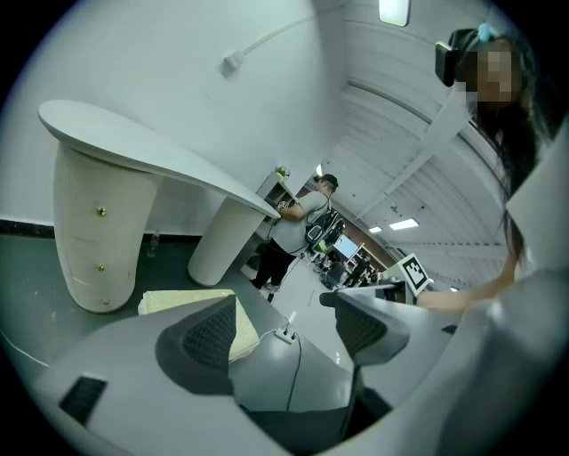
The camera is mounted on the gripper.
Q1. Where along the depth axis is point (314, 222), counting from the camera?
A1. 48.3 inches.

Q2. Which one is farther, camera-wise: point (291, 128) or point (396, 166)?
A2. Point (396, 166).

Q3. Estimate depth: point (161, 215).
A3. 29.3 inches.

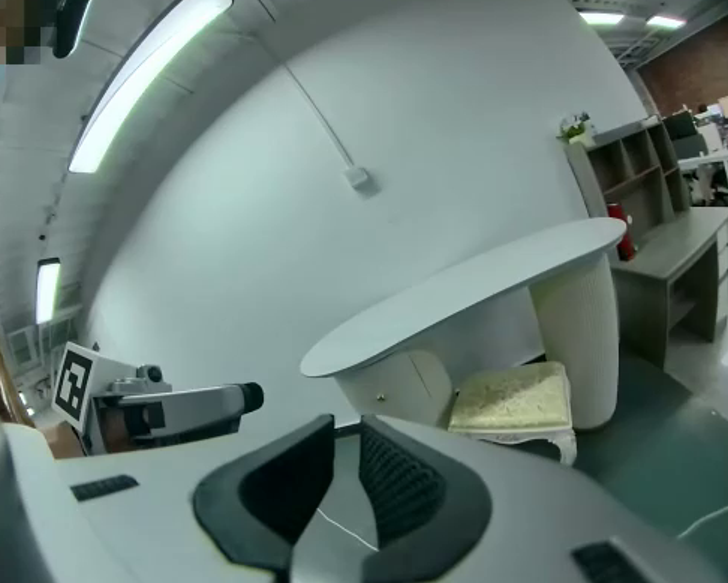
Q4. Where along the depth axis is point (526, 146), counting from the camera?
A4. 34.3 inches.

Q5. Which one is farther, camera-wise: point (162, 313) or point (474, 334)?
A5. Point (162, 313).

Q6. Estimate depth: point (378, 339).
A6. 25.6 inches.

